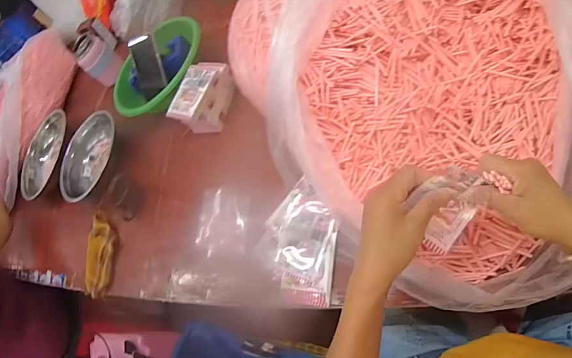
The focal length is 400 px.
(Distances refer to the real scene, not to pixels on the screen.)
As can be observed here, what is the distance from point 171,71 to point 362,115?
0.416 metres

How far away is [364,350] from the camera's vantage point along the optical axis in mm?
362

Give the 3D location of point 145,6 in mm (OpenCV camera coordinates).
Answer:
(-407, -440, 947)

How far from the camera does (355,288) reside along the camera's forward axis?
0.365 meters

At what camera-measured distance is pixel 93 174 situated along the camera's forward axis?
853mm

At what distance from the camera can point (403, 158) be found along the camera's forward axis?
48.6 cm

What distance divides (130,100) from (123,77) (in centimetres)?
8.2

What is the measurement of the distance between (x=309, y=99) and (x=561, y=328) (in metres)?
0.513

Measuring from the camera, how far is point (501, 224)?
1.372 ft

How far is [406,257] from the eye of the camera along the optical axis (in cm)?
36.0

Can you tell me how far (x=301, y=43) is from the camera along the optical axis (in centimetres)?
53.5

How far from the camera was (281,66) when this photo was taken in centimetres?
52.8

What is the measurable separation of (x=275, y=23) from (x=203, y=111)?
19.7cm

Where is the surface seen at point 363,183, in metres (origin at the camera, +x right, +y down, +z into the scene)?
(0.098, 0.006, 0.497)

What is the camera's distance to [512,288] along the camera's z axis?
36.3cm

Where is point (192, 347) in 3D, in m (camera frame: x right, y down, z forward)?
(-0.224, 0.352, 0.795)

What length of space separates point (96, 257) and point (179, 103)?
351 millimetres

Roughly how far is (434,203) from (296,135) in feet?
0.758
